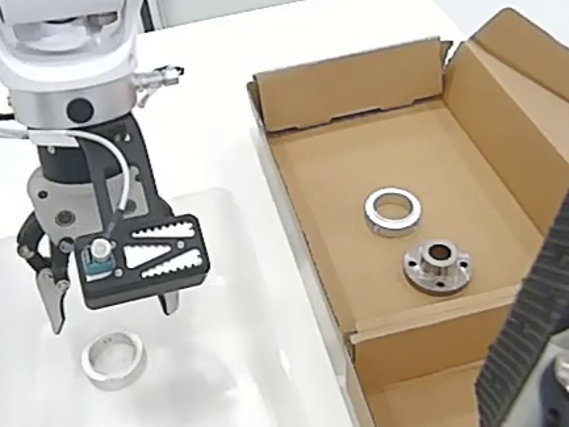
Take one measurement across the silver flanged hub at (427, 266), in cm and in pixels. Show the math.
Real span ≈ 5.6 cm
Opposite edges: (404, 266), (471, 266)
Span in the image = 471 - 404 = 67 px
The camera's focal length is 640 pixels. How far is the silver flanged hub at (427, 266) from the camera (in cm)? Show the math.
Distance from the camera = focal length * real span / span in the image = 640 * 5.6 / 67 = 53.5 cm
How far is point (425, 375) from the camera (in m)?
0.467
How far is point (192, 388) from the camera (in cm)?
48.2
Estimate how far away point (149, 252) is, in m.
0.328
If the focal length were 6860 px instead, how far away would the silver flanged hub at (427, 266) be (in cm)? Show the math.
Distance from the camera = focal length * real span / span in the image = 6860 * 5.6 / 67 = 573.4 cm
